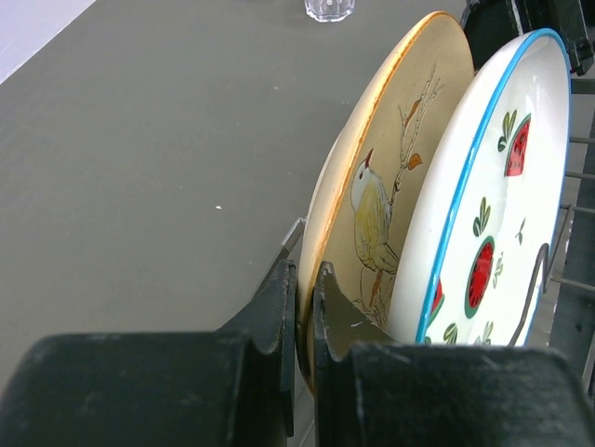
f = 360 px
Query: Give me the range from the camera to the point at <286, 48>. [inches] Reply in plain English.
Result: It's roughly 18.2 in from the lens.
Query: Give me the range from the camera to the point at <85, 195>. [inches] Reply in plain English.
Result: It's roughly 15.1 in from the lens.
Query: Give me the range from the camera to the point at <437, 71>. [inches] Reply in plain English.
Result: It's roughly 7.0 in from the lens.
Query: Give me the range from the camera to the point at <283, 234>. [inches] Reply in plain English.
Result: It's roughly 13.2 in from the lens.
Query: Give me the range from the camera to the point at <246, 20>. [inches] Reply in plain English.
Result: It's roughly 19.7 in from the lens.
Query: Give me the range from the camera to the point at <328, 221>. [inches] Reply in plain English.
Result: It's roughly 4.4 in from the lens.
